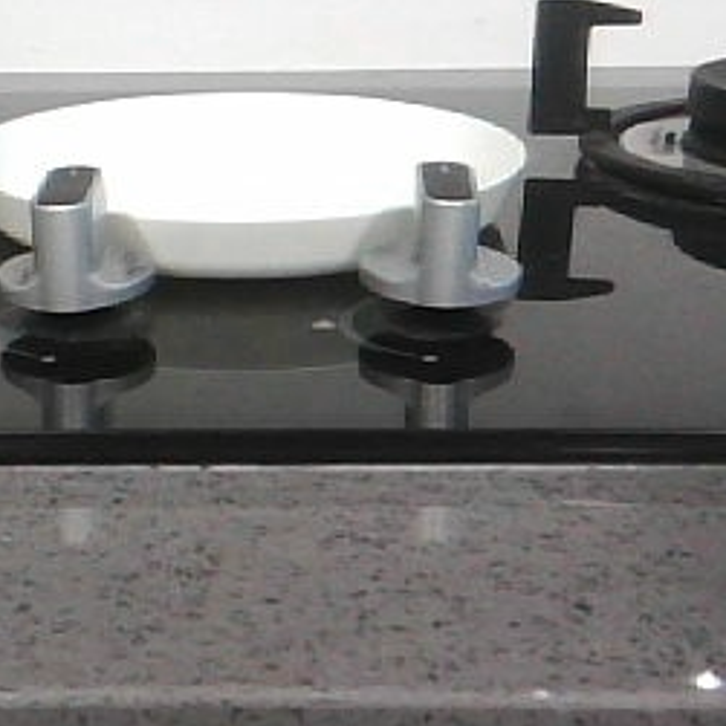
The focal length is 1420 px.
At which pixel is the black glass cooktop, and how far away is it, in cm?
(174, 270), 39.7 cm
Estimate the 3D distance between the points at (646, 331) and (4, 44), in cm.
40.2
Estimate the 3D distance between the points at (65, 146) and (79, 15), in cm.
28.5
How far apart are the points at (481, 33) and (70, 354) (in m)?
0.496
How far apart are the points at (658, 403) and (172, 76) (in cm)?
34.5
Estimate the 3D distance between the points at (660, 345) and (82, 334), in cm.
55.9
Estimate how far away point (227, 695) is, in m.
0.234
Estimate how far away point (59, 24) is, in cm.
78.0
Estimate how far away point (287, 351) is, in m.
0.400
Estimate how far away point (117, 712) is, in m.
0.234
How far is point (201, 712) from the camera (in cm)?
23.4
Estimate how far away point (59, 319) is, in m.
0.363
